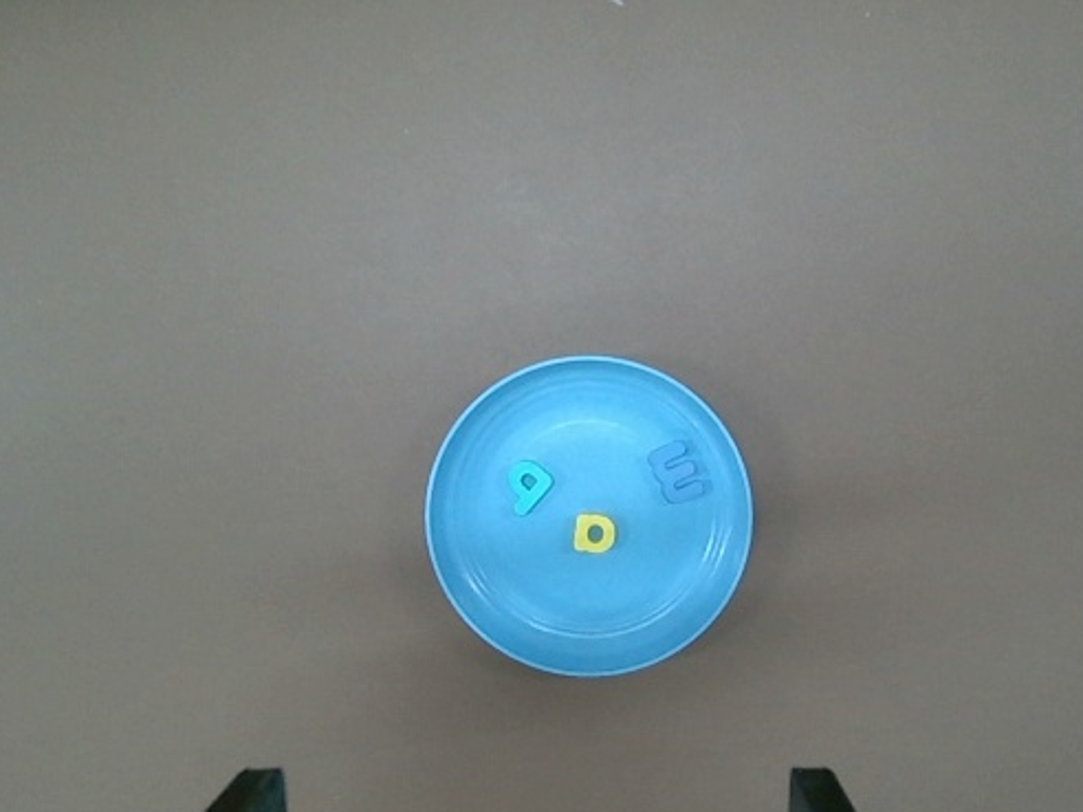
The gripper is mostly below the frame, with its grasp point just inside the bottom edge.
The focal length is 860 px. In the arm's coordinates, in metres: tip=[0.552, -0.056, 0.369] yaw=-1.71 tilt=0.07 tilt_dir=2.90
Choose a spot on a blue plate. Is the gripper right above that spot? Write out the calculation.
Blue plate: pixel (591, 505)
Spot straight below the gripper: (582, 470)
Gap right in the picture: about 0.005 m
Gap up in the picture: about -0.022 m
Picture right, in the arm's axes = (cos(yaw), sin(yaw)) = (cos(-1.71), sin(-1.71)) = (-0.139, -0.990)
Picture up, in the arm's axes = (-sin(yaw), cos(yaw)) = (0.990, -0.139)
Move = gap right * picture right + gap up * picture up = 0.005 * (-0.139, -0.990) + (-0.022) * (0.990, -0.139) = (-0.022, -0.002) m
Goal = tip + move = (0.552, -0.056) + (-0.022, -0.002) = (0.530, -0.058) m
Length of the move = sqrt((-0.022)^2 + (-0.002)^2) = 0.022 m
Lined up (within 0.02 m)? 0.022 >= 0.02, so no
